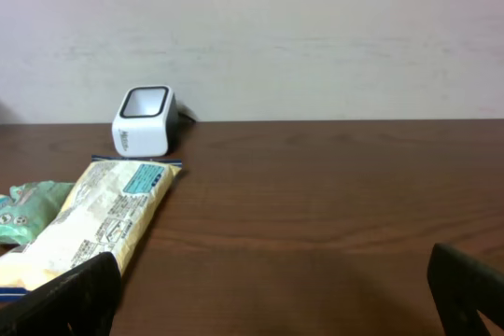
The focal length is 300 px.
- fingertip-to-long packet at (99, 224) distance: 11.3 in.
- the teal packet at (21, 219) sideways correction: Left 10.7 in.
- the teal packet at (21, 219) z distance from camera: 12.9 in.
